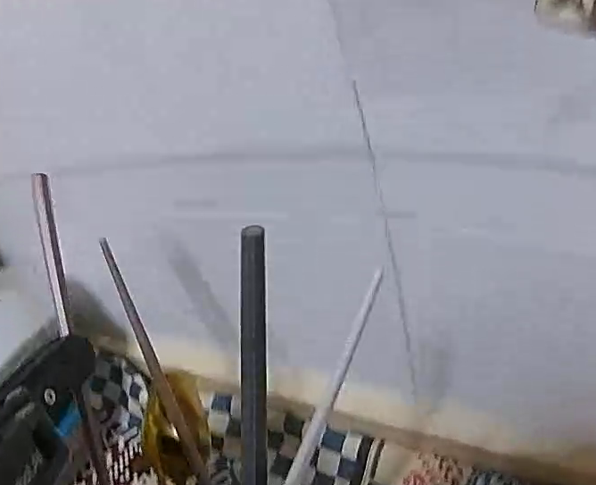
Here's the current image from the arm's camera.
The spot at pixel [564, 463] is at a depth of 9.9 in.
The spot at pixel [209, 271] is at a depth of 12.6 in.
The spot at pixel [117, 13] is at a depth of 9.0 in.
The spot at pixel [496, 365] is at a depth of 10.0 in.
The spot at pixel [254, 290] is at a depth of 5.6 in.
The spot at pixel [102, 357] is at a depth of 16.4 in.
